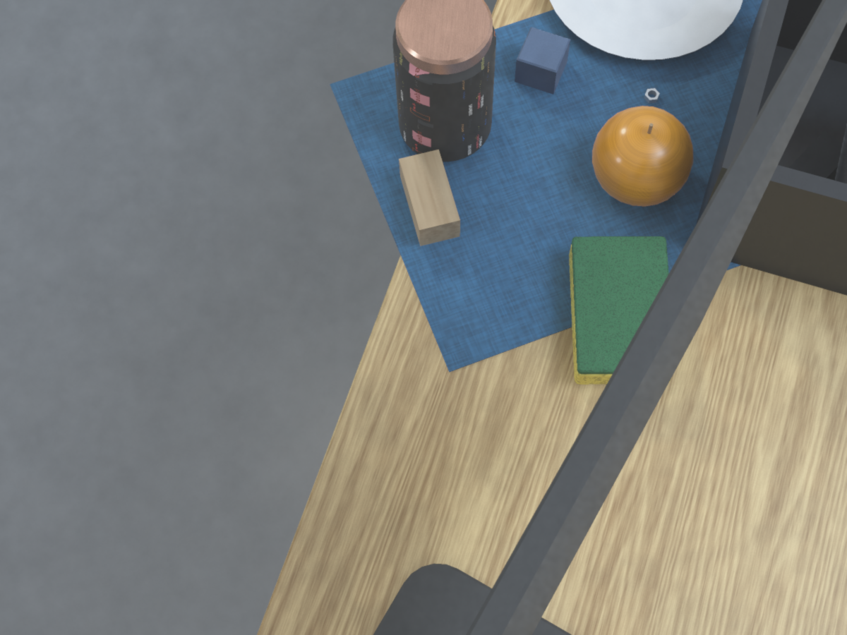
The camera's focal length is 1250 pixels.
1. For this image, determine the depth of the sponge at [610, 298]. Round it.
The sponge at [610, 298] sits about 34 inches away.
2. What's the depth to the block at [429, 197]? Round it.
The camera is 35 inches from the block at [429, 197].
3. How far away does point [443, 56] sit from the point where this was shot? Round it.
I'd say 32 inches.
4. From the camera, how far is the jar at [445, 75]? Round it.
About 32 inches from the camera.
